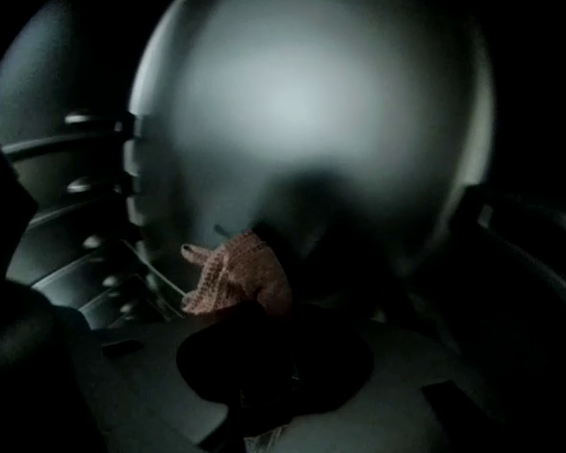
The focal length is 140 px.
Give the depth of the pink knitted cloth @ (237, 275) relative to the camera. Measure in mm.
Roughly 100 millimetres
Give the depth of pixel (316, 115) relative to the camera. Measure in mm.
Roughly 63 millimetres
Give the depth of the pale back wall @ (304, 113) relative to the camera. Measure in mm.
Roughly 65 millimetres
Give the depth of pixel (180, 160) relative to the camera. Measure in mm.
Roughly 97 millimetres
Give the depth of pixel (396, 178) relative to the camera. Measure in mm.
Roughly 63 millimetres
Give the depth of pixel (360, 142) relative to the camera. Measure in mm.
Roughly 63 millimetres
